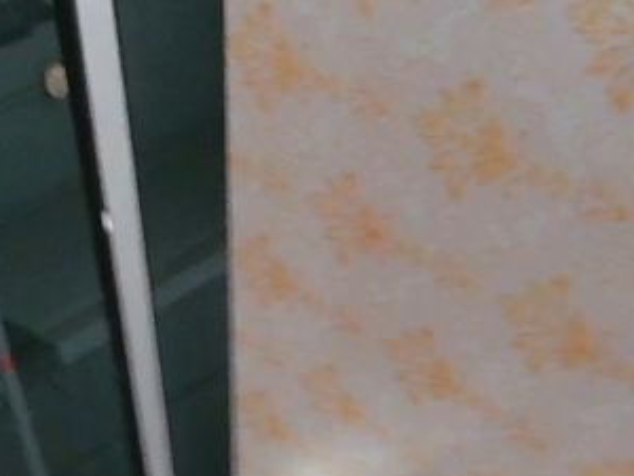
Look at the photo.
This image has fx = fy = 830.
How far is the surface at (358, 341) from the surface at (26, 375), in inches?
roughly 85.5 inches

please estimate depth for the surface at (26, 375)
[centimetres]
roughly 243.5 centimetres

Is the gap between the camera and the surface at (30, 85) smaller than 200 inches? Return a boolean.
true

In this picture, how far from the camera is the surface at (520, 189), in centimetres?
roughly 37.4 centimetres

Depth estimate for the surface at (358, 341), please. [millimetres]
roughly 498 millimetres

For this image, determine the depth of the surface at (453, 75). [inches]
roughly 14.7 inches

